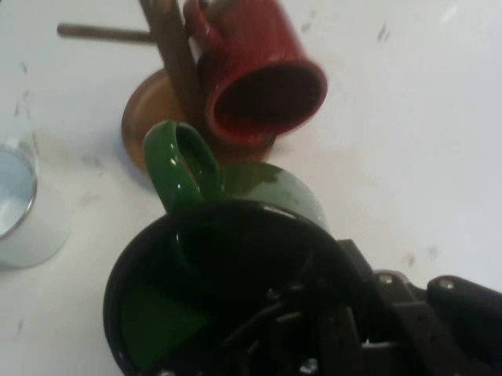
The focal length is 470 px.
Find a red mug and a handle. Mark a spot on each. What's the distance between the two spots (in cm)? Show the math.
Red mug: pixel (263, 88), depth ~ 42.6 cm
Handle: pixel (208, 37), depth ~ 32.9 cm
Gap in the image plane ~ 4.4 cm
Depth gap = 42.6 - 32.9 = 9.7 cm
Distance = sqrt(gap in the image plane**2 + depth gap**2) = sqrt(4.4**2 + 9.7**2) = 10.7 cm
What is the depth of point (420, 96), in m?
0.47
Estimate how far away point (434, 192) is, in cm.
42.8
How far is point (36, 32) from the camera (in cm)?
53.5
